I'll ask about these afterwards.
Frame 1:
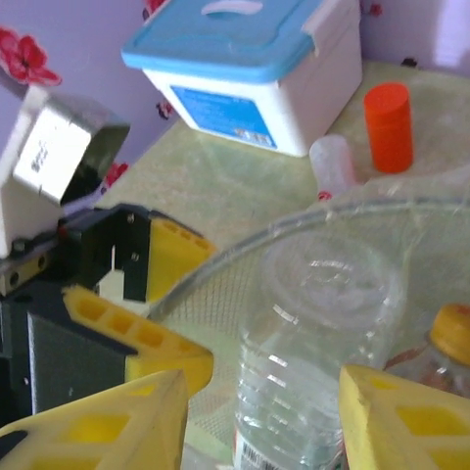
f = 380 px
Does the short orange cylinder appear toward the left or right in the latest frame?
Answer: Right.
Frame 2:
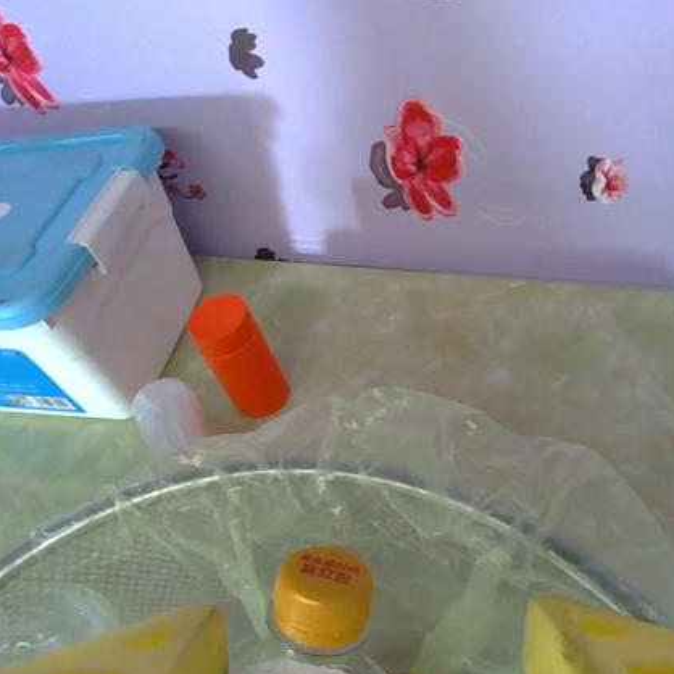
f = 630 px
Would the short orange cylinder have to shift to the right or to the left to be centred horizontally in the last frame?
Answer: Right.
